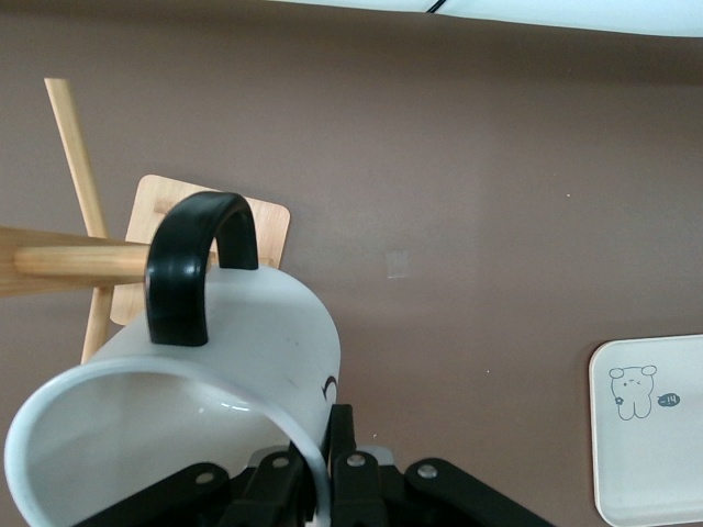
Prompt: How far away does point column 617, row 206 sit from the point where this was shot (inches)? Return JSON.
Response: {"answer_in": 19.5}

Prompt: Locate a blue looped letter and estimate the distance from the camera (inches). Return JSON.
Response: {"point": null, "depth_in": null}

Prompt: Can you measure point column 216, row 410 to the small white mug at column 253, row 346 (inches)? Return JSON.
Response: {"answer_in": 3.9}

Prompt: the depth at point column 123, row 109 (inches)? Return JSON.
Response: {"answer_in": 17.6}

